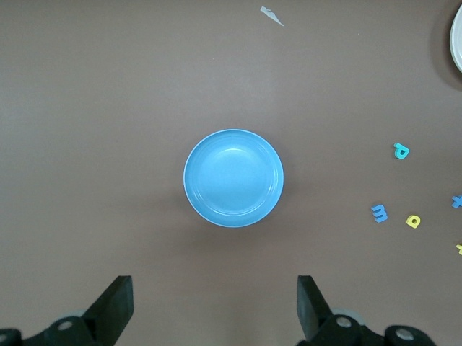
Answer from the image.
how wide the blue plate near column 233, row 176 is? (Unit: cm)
Approximately 19.6 cm.
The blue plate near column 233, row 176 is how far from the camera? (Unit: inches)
Depth: 22.5 in.
